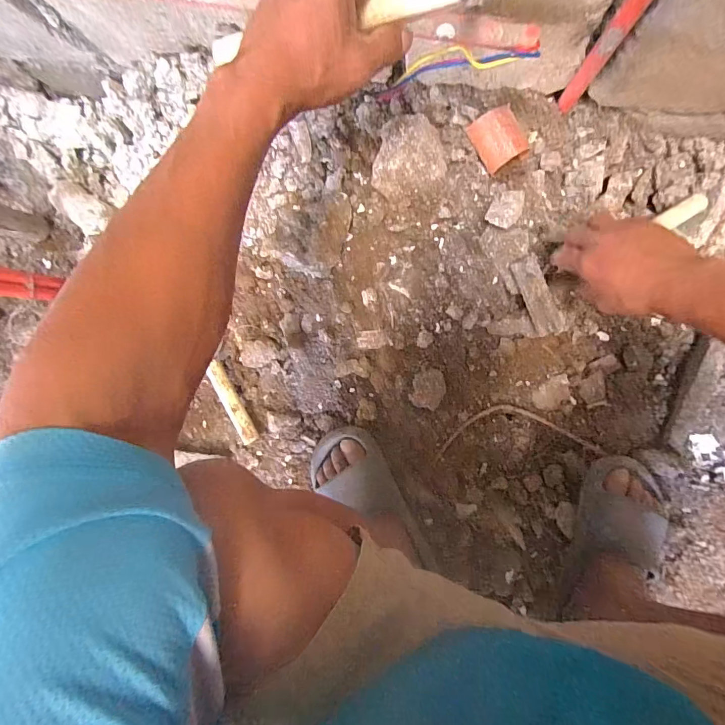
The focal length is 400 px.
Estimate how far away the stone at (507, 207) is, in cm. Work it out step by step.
Endpoints: (485, 212), (522, 212)
Actual size ≈ 5.0 cm
Size in the image = 522 - 485 = 37 px
Depth = focal length × actual size / size in the image = 400 × 5.0 / 37 = 54.1 cm
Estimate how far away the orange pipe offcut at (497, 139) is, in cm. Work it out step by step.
Endpoints: (483, 114), (511, 161)
Actual size ≈ 7.1 cm
Size in the image = √((511 - 483)² + (161 - 114)²) = 55 px
Depth = focal length × actual size / size in the image = 400 × 7.1 / 55 = 51.6 cm
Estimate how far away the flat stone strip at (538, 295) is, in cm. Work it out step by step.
Endpoints: (520, 258), (556, 334)
Actual size ≈ 11.0 cm
Size in the image = √((556 - 520)² + (334 - 258)²) = 84 px
Depth = focal length × actual size / size in the image = 400 × 11.0 / 84 = 52.4 cm
